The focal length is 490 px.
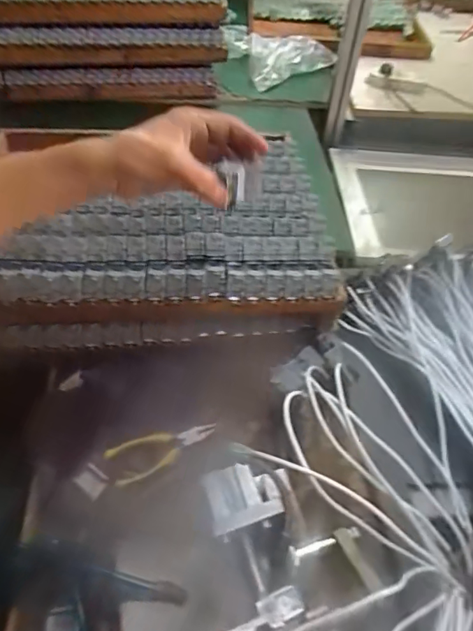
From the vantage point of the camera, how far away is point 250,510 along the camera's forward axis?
47.3 centimetres

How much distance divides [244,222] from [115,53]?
61.7 cm

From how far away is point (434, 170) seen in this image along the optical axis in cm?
111.2

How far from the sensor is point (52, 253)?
0.58m

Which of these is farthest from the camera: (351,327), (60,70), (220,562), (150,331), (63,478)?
(60,70)

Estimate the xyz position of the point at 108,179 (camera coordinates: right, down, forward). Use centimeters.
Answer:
(-11.3, -12.0, 42.4)

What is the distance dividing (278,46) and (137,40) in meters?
0.39

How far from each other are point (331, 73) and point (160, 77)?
46.6 centimetres

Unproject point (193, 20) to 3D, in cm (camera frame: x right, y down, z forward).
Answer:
(-9.0, -61.3, 98.3)

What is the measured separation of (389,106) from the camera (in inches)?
45.93

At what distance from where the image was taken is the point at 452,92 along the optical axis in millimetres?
1209

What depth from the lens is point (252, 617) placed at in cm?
43.4

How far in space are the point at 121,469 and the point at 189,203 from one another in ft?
1.13

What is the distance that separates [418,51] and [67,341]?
1.28m

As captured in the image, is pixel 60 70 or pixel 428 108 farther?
pixel 428 108

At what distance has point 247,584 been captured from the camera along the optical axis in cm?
45.3

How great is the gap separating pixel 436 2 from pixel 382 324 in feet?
4.66

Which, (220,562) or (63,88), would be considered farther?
(63,88)

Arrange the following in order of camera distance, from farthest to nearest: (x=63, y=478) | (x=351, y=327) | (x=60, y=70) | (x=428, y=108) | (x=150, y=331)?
(x=428, y=108), (x=60, y=70), (x=351, y=327), (x=150, y=331), (x=63, y=478)

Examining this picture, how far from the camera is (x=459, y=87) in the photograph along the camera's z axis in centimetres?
120.5

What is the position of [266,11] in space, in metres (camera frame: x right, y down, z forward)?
(0.087, -0.898, 1.396)

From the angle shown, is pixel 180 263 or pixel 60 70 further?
pixel 60 70

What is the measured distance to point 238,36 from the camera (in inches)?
51.17
